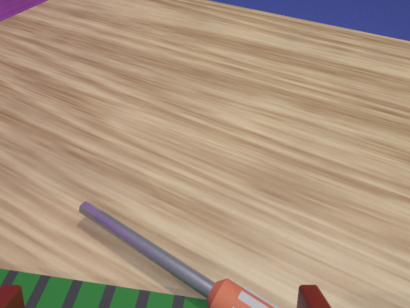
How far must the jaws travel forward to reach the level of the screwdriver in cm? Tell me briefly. About 2.1cm.
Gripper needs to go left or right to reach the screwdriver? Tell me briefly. Should be right.
